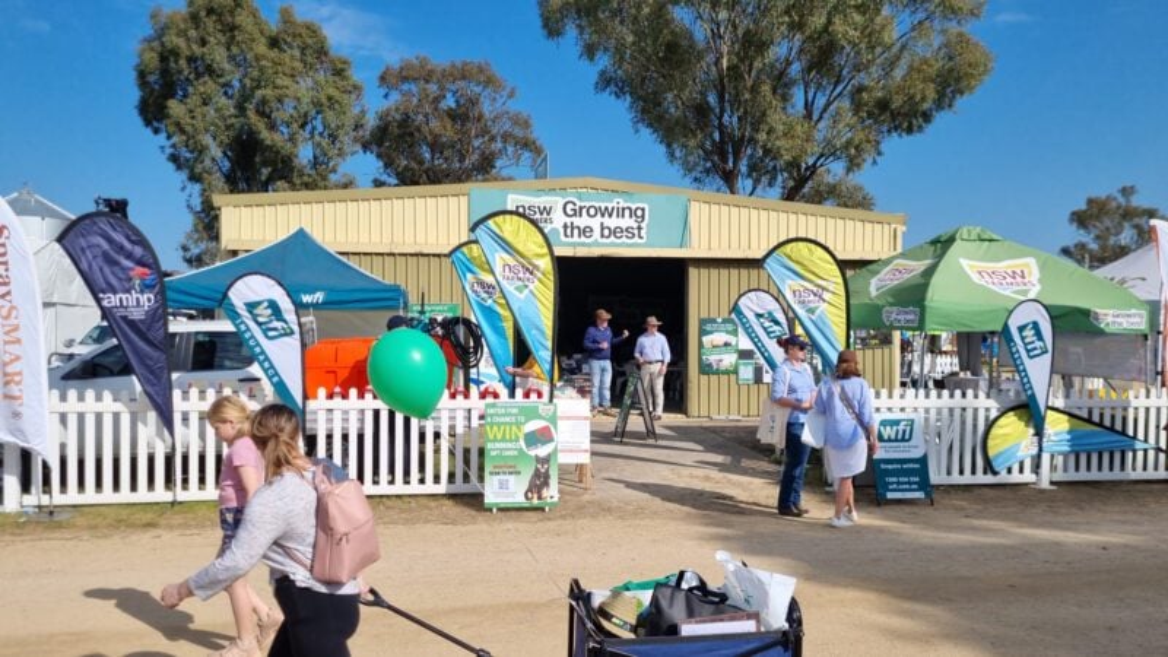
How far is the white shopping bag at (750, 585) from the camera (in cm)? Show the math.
Edge pixels: (714, 554), (796, 586)
True size: about 31.8 cm
Apparent size = sqrt((796 - 714)^2 + (586 - 554)^2) = 88 px
Focal length: about 880 px
Depth = focal length * true size / apparent size = 880 * 31.8 / 88 = 318.0 cm
